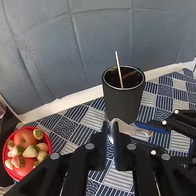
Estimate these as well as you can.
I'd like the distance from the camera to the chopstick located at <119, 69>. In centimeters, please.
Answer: around 29.2 cm
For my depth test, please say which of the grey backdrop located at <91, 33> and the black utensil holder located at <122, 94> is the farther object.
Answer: the grey backdrop
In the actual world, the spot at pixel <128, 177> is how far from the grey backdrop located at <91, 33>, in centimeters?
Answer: around 43.7 cm
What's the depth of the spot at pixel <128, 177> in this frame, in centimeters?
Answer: around 22.8 cm
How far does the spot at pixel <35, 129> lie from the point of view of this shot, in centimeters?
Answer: around 27.5 cm
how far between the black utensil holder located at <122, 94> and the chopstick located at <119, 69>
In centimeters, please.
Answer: around 9.1 cm
